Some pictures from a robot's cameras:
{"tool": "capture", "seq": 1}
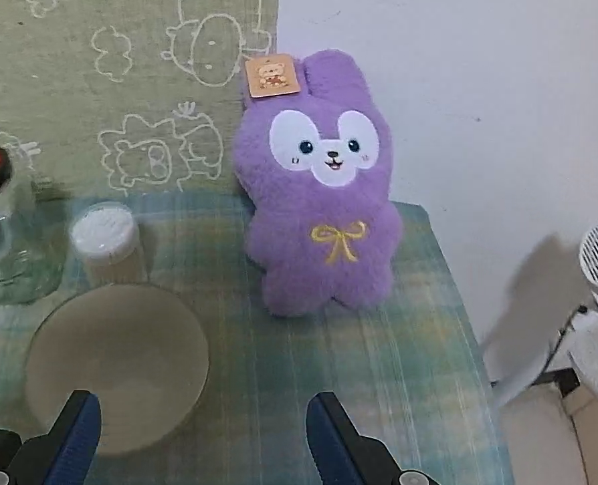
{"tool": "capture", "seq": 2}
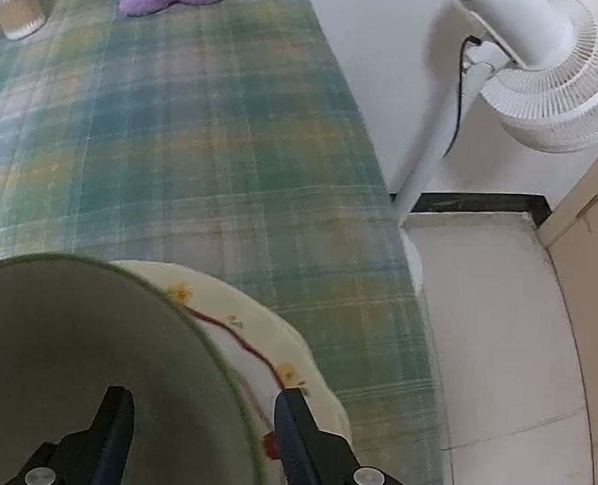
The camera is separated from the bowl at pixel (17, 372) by 105 millimeters.
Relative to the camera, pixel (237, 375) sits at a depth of 162 millimeters.
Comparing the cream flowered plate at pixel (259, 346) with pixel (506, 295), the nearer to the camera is the cream flowered plate at pixel (259, 346).
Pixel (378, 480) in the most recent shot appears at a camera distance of 75 millimeters.
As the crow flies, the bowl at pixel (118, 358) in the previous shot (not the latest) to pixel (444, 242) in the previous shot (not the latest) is 462 millimeters.
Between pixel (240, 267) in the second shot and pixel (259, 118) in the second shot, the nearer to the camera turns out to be pixel (240, 267) in the second shot.
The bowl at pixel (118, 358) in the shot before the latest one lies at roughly 259 millimeters from the camera.
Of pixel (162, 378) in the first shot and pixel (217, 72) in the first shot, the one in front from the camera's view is pixel (162, 378) in the first shot.
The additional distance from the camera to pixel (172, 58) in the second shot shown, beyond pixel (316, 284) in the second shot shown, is 100 millimeters.
